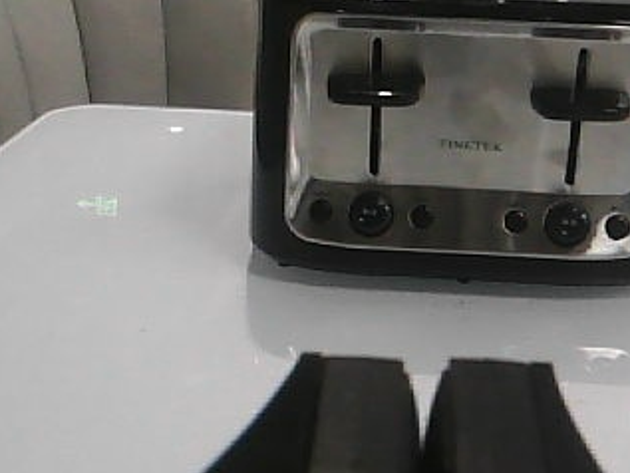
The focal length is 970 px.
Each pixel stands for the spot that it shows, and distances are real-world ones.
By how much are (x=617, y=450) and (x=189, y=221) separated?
355 mm

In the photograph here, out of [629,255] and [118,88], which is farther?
[118,88]

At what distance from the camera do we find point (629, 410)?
463mm

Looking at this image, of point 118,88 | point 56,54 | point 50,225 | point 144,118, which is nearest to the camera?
point 50,225

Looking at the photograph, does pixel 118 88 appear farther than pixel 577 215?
Yes

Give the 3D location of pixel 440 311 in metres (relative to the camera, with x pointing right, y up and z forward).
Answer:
(0.072, -0.043, 0.562)

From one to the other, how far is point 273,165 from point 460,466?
0.489 meters

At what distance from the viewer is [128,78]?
1607mm

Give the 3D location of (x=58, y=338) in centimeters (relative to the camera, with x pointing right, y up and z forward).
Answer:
(-13.3, -5.3, 53.5)

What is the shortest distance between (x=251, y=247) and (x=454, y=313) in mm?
153

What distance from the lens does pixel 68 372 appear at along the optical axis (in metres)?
0.503

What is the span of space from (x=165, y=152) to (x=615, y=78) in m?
0.414

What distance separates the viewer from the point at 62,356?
1.698ft

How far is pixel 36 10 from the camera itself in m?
1.476

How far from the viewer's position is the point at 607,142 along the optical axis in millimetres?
543

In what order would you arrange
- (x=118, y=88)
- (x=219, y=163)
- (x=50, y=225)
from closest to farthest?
1. (x=50, y=225)
2. (x=219, y=163)
3. (x=118, y=88)

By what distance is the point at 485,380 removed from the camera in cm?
11.0

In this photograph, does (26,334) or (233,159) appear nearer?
(26,334)

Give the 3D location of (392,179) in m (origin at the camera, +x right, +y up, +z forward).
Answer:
(0.045, 0.033, 0.570)

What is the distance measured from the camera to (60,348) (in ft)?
1.719

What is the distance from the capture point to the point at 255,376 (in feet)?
1.631

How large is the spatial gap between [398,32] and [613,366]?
0.216 m

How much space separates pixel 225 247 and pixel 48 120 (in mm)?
333
